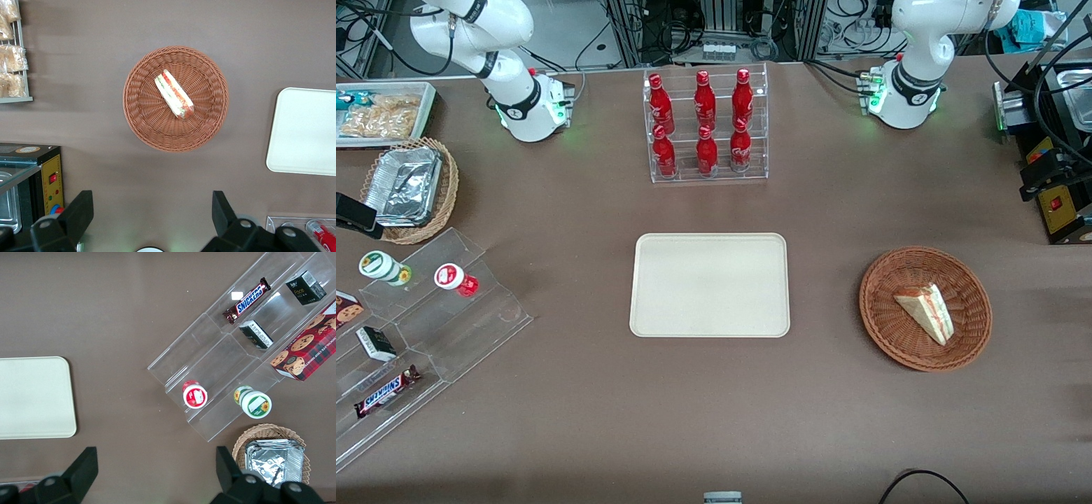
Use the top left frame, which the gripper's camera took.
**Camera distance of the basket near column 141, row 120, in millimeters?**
Looks like 614 millimeters.

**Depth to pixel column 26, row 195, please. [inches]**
Around 21.2 inches.

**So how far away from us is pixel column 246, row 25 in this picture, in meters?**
Pixel column 246, row 25 sits about 0.569 meters away.

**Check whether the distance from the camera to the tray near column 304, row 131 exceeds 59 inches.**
No.

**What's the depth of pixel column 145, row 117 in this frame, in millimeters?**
I'd estimate 619 millimeters.

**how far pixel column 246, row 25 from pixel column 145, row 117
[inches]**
That's roughly 15.4 inches.

